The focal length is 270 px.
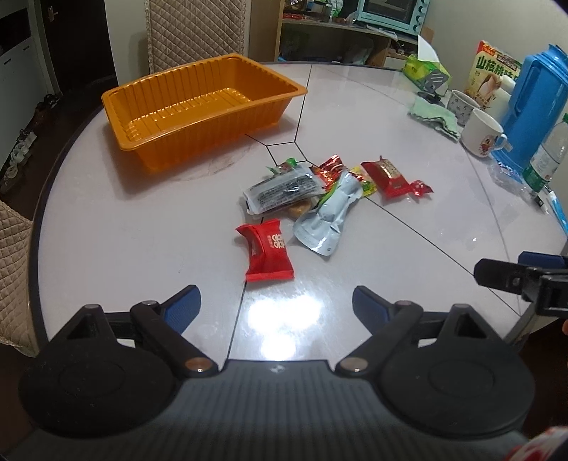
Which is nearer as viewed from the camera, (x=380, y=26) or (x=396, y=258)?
(x=396, y=258)

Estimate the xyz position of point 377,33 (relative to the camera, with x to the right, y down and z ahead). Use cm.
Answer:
(48.1, -91.1, 95.4)

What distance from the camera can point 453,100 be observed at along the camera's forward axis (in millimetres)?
504

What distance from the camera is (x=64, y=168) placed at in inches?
12.53

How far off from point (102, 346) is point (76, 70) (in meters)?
3.26

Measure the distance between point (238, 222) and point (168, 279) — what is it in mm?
99

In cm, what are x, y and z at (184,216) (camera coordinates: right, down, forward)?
(-10.5, -0.9, 28.7)

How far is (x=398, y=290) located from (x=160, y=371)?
260 mm

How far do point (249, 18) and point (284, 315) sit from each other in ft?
4.76

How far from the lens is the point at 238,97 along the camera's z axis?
1.484 ft

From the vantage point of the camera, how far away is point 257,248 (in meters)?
0.25

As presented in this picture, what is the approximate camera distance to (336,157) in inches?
13.64

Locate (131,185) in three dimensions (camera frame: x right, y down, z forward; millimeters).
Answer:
(-191, -51, 307)

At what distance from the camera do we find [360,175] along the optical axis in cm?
33.3

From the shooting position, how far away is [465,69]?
2.955 ft

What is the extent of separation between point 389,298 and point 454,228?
169 millimetres

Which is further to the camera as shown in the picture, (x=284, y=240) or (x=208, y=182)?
(x=208, y=182)

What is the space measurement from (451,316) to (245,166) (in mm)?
307

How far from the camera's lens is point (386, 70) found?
689 mm

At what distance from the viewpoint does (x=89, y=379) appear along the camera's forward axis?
0.144ft

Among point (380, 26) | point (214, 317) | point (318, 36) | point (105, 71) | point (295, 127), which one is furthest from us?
point (105, 71)

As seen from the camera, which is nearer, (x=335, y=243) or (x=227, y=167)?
(x=335, y=243)

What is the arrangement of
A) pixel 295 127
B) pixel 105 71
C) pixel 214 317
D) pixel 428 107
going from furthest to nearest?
1. pixel 105 71
2. pixel 428 107
3. pixel 295 127
4. pixel 214 317
